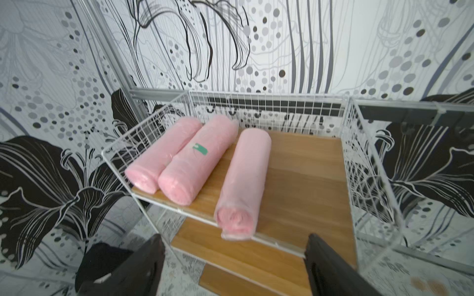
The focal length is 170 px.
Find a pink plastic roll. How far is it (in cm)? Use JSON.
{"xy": [145, 169], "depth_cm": 21.6}
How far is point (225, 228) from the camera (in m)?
0.174
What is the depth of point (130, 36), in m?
0.499
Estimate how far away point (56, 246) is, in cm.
51.1
